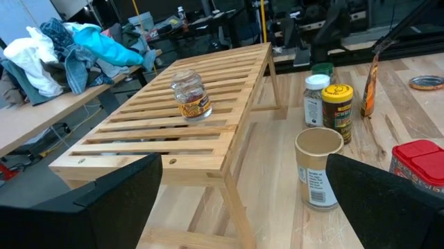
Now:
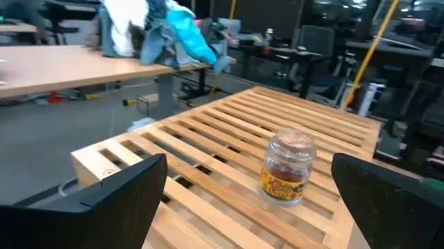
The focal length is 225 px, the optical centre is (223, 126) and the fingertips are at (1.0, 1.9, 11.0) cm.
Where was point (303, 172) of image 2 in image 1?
[199, 91]
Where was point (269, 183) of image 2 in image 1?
[184, 110]
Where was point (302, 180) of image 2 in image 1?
[201, 97]
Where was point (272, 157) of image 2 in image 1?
[178, 93]
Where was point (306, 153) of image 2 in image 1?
[192, 78]
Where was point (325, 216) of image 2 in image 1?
[227, 112]
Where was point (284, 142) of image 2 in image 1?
[177, 80]
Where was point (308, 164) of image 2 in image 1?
[200, 85]
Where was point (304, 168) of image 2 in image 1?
[198, 88]
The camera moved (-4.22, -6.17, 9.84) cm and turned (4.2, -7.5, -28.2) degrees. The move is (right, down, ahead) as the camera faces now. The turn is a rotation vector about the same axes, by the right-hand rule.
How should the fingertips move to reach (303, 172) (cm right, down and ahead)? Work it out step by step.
Match in image 1: (199, 91)
Lens distortion: small
Corrected for the turn = (199, 91) rotated by (-4.2, 7.5, 28.2) degrees = (243, 107)
Disparity in y = 107 - 172 = -65 px
Pixels from centre = 107 - 126 = -19 px
Depth = (focal length * move down - pixels from centre * move ahead) / disparity = (225 * (-6.17) - (-19) * 9.84) / (-65) = (-1388.25 - (-186.96)) / (-65) = -1201.29 / (-65) = 18.5 cm
Right of the camera = (x - centre x) * depth / focal length = (303 - 223) * 18.5 / 225 = 6.6 cm
Down from the camera = (y - centre y) * depth / focal length = (172 - 126) * 18.5 / 225 = 3.8 cm
From the fingertips = (right, down, depth) - fingertips = (6.6, 3.8, 18.5) - (1.0, 1.9, 11.0) = (5.6, 1.9, 7.5) cm
If I closed now, would that point be between the fingertips? no
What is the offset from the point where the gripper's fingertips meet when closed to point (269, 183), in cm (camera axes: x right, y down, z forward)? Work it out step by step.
Match in image 1: (184, 110)
Lens distortion: small
Corrected for the turn = (184, 110) rotated by (-4.2, 7.5, 28.2) degrees = (221, 117)
Disparity in y = 117 - 183 = -66 px
Pixels from centre = 117 - 126 = -9 px
Depth = (focal length * move down - pixels from centre * move ahead) / disparity = (225 * (-6.17) - (-9) * 9.84) / (-66) = (-1388.25 - (-88.56)) / (-66) = -1299.69 / (-66) = 19.7 cm
Right of the camera = (x - centre x) * depth / focal length = (269 - 223) * 19.7 / 225 = 4.0 cm
Down from the camera = (y - centre y) * depth / focal length = (183 - 126) * 19.7 / 225 = 5.0 cm
From the fingertips = (right, down, depth) - fingertips = (4.0, 5.0, 19.7) - (1.0, 1.9, 11.0) = (3.0, 3.1, 8.7) cm
If I closed now, would that point be between the fingertips? no
